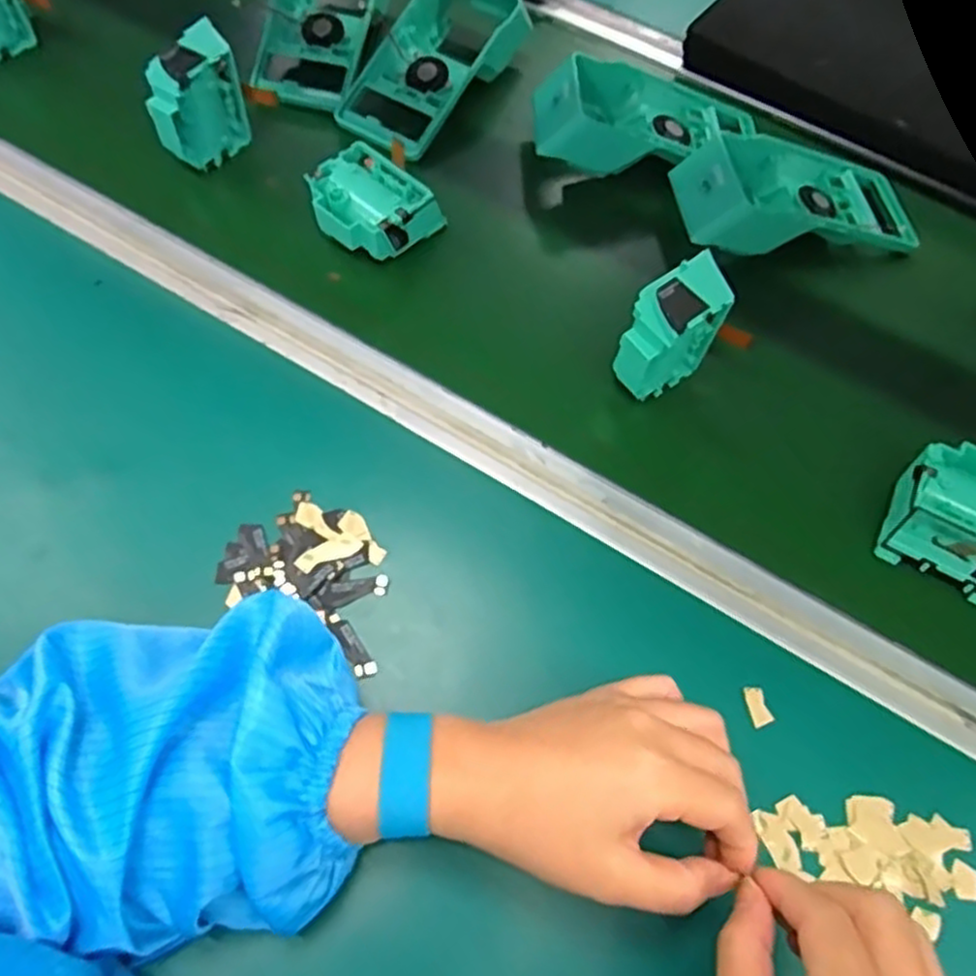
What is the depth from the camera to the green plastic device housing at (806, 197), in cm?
55.3
